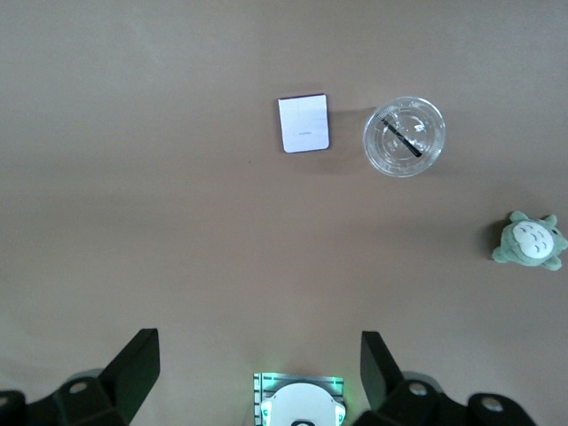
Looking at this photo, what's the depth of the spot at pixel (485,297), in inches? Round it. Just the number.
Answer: 26
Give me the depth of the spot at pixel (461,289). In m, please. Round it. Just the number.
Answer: 0.65
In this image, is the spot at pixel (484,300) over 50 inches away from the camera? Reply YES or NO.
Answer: NO
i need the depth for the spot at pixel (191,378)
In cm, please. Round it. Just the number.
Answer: 77
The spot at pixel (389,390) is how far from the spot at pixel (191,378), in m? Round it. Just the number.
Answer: 0.76
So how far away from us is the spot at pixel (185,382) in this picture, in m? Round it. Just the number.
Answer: 0.77
